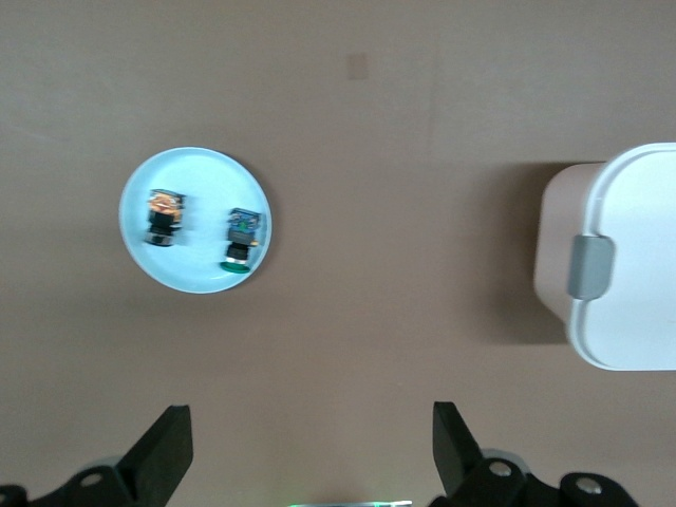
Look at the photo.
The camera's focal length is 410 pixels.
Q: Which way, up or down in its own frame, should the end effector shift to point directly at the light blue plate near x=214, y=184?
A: up
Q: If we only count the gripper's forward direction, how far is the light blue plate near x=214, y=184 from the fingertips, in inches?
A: 14.2 in
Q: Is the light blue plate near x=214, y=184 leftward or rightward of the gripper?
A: left
